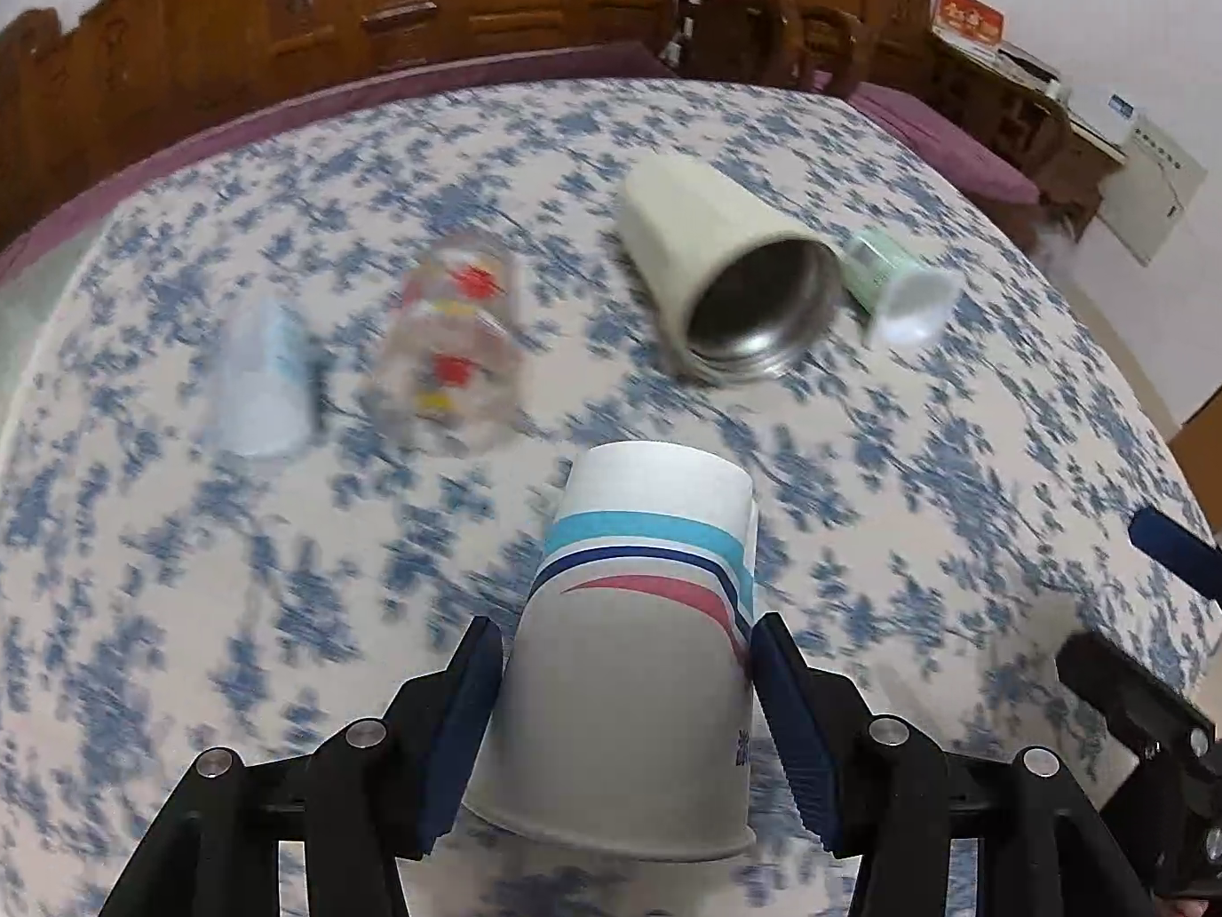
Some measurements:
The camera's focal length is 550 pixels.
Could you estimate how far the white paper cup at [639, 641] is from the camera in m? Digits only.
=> 0.098
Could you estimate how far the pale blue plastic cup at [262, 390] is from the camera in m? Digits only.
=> 0.203
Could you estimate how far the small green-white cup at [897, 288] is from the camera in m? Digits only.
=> 0.276
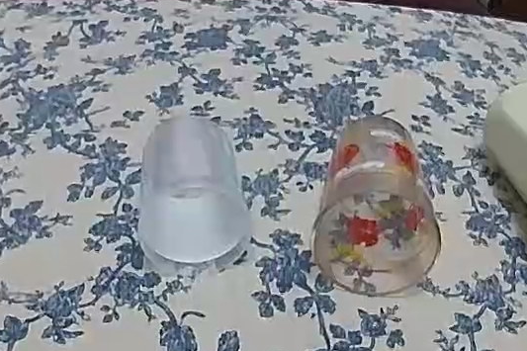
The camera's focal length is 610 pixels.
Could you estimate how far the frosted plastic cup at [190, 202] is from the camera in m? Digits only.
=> 0.309
